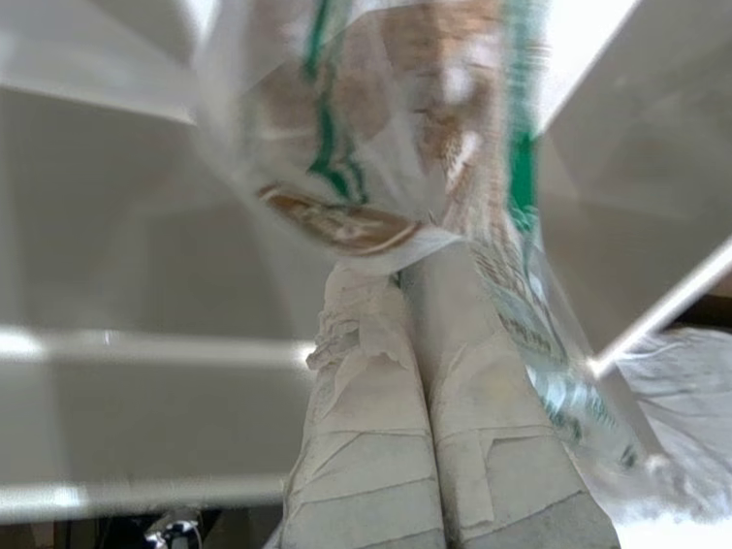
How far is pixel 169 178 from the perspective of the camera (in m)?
0.317

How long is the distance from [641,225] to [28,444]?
311 mm

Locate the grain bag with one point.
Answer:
(390, 90)

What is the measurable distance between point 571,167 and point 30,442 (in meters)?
0.334

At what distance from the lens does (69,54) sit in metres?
0.301

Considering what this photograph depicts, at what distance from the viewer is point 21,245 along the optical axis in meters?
0.259

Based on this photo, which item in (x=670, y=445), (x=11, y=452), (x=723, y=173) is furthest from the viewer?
(x=670, y=445)

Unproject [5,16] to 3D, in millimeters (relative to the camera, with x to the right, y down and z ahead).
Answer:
(-162, -116, 281)

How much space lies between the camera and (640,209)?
34.7 cm

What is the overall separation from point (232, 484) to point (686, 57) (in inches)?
11.99

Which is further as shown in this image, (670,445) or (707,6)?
(670,445)

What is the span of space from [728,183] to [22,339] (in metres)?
0.317

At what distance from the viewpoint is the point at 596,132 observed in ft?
1.258

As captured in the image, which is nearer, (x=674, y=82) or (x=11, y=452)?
(x=11, y=452)

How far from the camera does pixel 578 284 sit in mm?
383

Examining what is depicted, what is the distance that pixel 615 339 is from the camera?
355mm

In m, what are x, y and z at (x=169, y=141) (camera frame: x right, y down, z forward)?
(-0.104, -0.070, 0.332)

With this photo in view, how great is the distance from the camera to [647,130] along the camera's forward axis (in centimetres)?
34.8
